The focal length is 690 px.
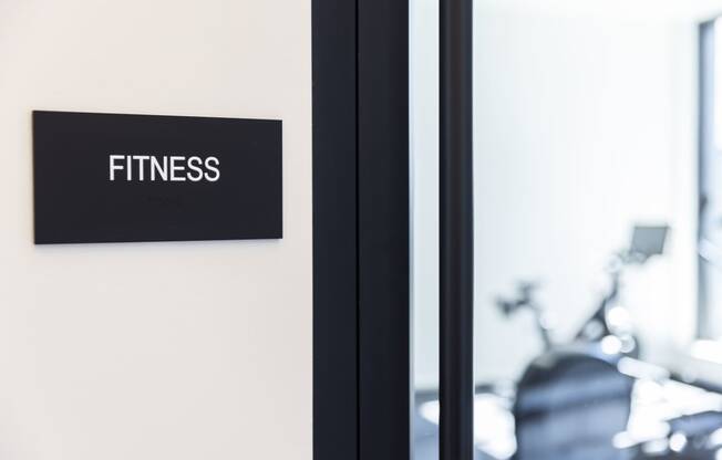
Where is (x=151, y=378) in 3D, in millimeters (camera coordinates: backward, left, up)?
(-563, 171, -122)

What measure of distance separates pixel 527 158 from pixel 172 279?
0.41 meters

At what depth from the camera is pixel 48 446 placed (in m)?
0.54

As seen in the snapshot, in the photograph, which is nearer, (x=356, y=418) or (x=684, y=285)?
(x=356, y=418)

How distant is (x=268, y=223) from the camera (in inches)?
23.4

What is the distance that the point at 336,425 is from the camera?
0.64m

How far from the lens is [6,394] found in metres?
0.52

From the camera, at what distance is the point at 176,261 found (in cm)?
57

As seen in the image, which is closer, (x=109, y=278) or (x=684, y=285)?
(x=109, y=278)

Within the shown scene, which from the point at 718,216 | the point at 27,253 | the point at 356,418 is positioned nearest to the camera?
the point at 27,253

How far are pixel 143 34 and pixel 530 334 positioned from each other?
51 centimetres

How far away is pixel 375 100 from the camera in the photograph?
2.15 feet

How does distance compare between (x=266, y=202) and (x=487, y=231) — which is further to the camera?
(x=487, y=231)

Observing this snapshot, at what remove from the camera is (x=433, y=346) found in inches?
27.4

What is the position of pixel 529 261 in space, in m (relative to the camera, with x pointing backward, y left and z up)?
(-0.77, -0.19, -0.04)

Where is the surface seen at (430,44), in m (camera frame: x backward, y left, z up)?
(-0.70, -0.07, 0.19)

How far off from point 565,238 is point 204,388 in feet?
1.43

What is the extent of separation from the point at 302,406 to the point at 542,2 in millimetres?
507

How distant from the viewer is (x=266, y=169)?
59 centimetres

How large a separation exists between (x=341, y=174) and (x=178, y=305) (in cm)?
19

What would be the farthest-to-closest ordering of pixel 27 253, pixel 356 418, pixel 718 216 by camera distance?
pixel 718 216 > pixel 356 418 > pixel 27 253

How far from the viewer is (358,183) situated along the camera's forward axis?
2.13ft

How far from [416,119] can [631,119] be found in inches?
11.6
